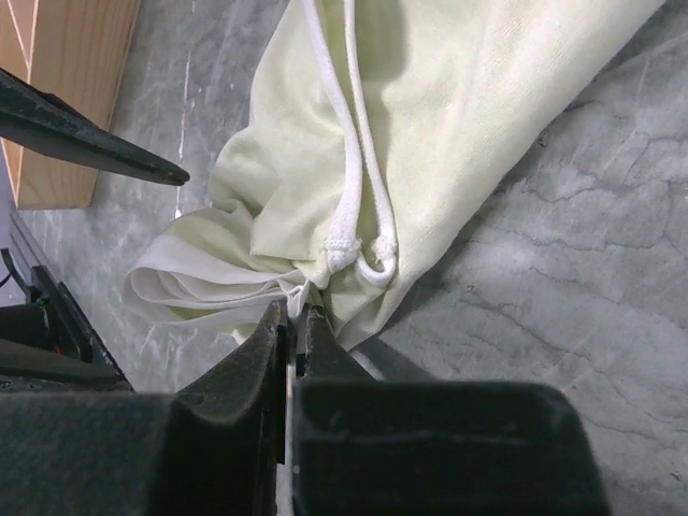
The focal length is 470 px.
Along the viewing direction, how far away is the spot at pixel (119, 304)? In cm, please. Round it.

From where the picture was taken, the spot at pixel (119, 304) is about 32cm away.

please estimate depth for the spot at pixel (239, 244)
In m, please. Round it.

The spot at pixel (239, 244) appears at a camera distance of 0.15m.

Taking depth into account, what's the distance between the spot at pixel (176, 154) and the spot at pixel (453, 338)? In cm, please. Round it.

The distance separating the spot at pixel (176, 154) and the spot at pixel (453, 338) is roughly 18cm.

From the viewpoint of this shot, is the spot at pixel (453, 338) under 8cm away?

nope

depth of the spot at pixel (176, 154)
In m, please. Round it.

The camera sees the spot at pixel (176, 154) at a depth of 0.23m.

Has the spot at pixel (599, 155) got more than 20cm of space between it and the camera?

nope

